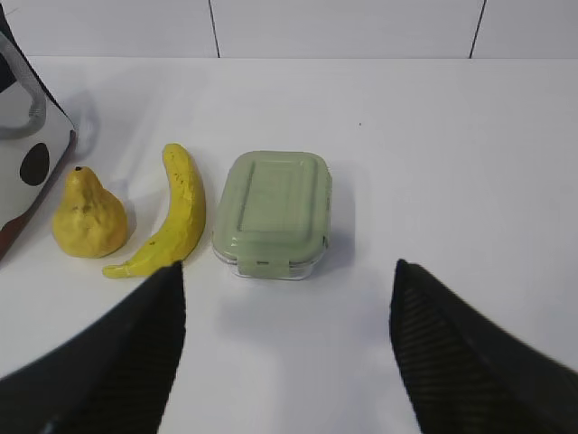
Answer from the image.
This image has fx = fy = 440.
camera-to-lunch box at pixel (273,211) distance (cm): 41.0
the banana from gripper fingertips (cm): 33.4
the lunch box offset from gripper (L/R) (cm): left 0.8
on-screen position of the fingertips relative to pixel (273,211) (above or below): below
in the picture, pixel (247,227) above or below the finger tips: above
